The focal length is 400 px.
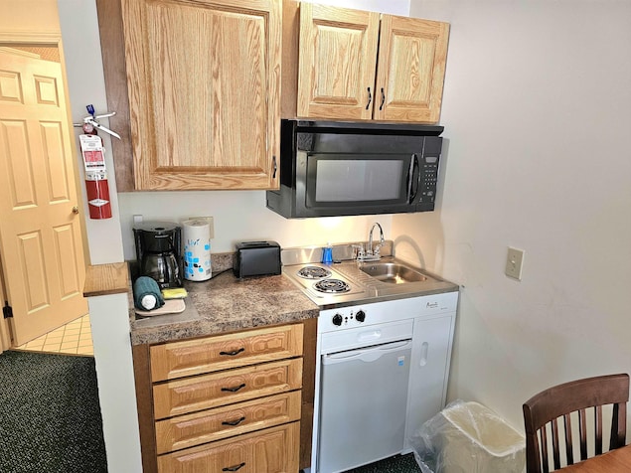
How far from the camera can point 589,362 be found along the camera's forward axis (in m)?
1.43

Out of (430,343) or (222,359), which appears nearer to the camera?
(222,359)

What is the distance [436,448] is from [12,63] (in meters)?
3.41

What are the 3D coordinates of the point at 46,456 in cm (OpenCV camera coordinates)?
(-131, 107, 197)

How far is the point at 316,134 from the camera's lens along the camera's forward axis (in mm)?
1673

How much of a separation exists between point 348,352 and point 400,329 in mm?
284

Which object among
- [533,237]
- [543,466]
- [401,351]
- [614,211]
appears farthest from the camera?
[401,351]

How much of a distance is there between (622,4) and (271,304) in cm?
156

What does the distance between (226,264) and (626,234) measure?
5.42 ft

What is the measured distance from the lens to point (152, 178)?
1545 millimetres

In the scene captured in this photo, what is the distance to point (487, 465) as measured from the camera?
5.22 feet

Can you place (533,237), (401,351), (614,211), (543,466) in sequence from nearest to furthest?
(543,466)
(614,211)
(533,237)
(401,351)

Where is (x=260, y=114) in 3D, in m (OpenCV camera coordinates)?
(-0.22, -0.49, 1.64)

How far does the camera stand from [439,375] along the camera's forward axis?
6.69 ft

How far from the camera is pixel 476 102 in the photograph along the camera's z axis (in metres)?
1.78

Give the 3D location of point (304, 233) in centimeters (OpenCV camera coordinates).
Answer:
(-6, -2, 222)

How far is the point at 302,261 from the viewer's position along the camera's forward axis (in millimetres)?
2225

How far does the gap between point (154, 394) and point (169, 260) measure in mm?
561

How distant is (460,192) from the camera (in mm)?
1907

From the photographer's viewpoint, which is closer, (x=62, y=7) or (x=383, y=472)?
(x=62, y=7)

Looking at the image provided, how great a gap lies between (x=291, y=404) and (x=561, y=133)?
1.49 m

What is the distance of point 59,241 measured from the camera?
3.16 metres

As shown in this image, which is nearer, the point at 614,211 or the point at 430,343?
the point at 614,211
